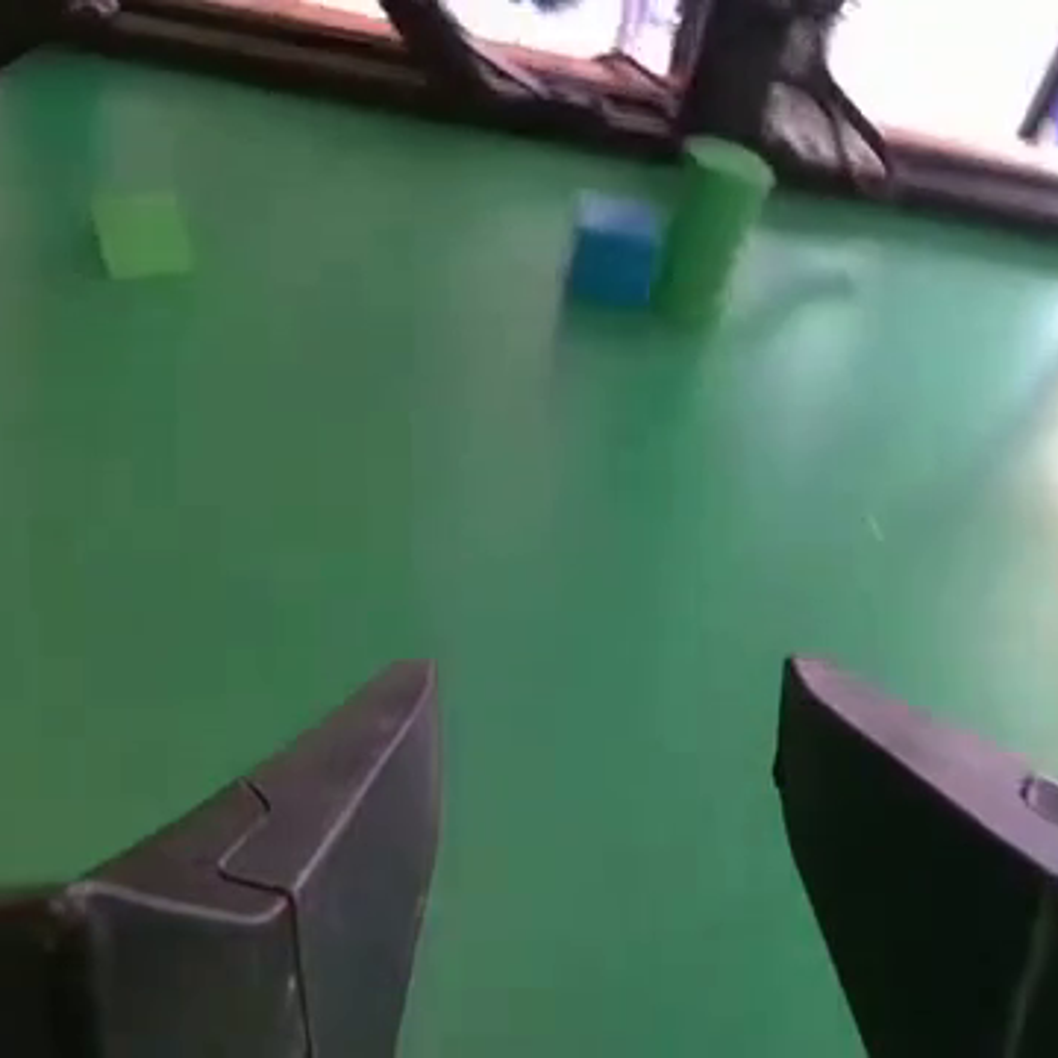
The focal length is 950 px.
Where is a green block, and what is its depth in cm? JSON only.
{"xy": [148, 230], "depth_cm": 33.6}
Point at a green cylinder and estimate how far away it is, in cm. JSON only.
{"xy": [712, 224], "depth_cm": 35.0}
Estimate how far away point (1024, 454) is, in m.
0.346
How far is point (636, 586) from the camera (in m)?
0.260
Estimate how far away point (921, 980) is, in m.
0.072
